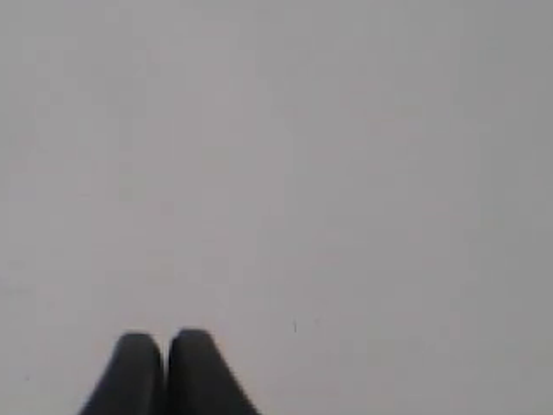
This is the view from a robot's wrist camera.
> Find the depth of the spot at (274, 80). Answer in cm. Reply in plain English.
About 57.9cm.
> The spot at (552, 400): less than 40cm from camera? Yes or no?
no
> Please tell me the depth of the spot at (371, 181) as seen from the camera. Answer in cm. Reply in plain English.
Estimated at 61.5cm.
